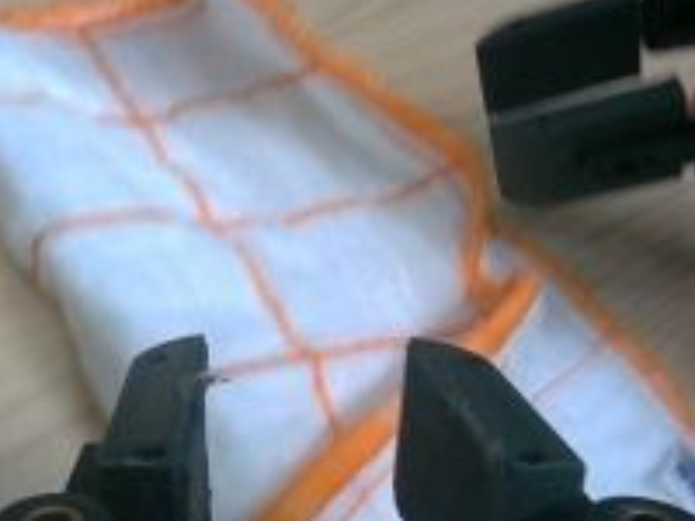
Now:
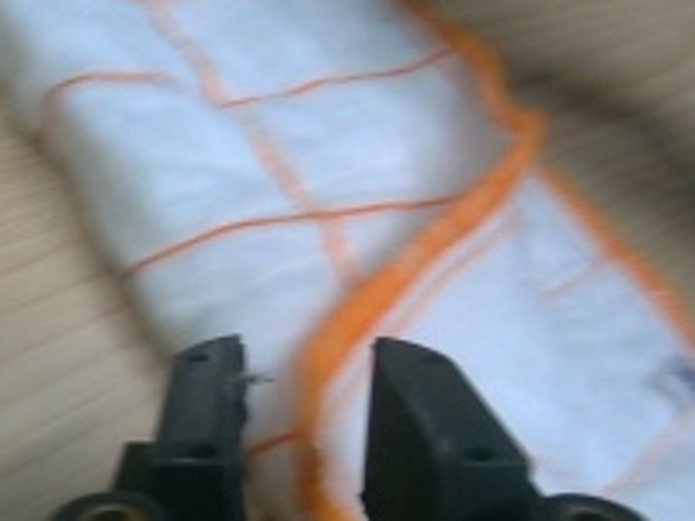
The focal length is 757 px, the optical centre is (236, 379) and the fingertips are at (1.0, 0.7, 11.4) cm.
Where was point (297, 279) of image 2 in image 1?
[285, 426]
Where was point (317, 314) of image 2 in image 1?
[299, 466]
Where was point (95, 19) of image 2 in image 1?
[85, 152]
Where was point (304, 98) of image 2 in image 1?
[299, 228]
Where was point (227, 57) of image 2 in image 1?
[221, 182]
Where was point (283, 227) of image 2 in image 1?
[273, 369]
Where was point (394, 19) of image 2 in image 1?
[388, 139]
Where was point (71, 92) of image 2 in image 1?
[58, 237]
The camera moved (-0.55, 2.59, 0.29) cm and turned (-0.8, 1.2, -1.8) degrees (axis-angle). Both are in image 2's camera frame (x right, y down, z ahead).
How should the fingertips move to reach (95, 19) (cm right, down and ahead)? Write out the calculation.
Same point in image 1: (85, 152)
Lens distortion: small
With the camera's turn undone = (85, 152) rotated by (0.8, -1.2, 1.8) degrees = (75, 134)
Shift in y = 134 - 19 = 115 px
Pixels from centre = 134 - 379 = -245 px
Depth = (focal length · move down - pixels from centre · move ahead) / shift = (757 · 2.59 - (-245) · 0.29) / 115 = (1960.63 - (-71.05)) / 115 = 2031.68 / 115 = 17.7 cm
Right of the camera = (x - centre x) · depth / focal length = (95 - 236) · 17.7 / 757 = -3.3 cm
Down from the camera = (y - centre y) · depth / focal length = (19 - 379) · 17.7 / 757 = -8.4 cm
Offset = (right, down, depth) - fingertips = (-3.3, -8.4, 17.7) - (1.0, 0.7, 11.4) = (-4.3, -9.1, 6.3) cm
If I closed now, would that point be between the fingertips? no
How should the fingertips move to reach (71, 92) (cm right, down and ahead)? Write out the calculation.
Same point in image 1: (58, 237)
Lens distortion: small
With the camera's turn undone = (58, 237) rotated by (0.8, -1.2, 1.8) degrees = (45, 219)
Shift in y = 219 - 92 = 127 px
Pixels from centre = 219 - 379 = -160 px
Depth = (focal length · move down - pixels from centre · move ahead) / shift = (757 · 2.59 - (-160) · 0.29) / 127 = (1960.63 - (-46.4)) / 127 = 2007.03 / 127 = 15.8 cm
Right of the camera = (x - centre x) · depth / focal length = (71 - 236) · 15.8 / 757 = -3.4 cm
Down from the camera = (y - centre y) · depth / focal length = (92 - 379) · 15.8 / 757 = -6.0 cm
Offset = (right, down, depth) - fingertips = (-3.4, -6.0, 15.8) - (1.0, 0.7, 11.4) = (-4.4, -6.7, 4.4) cm
If I closed now, would that point be between the fingertips? no
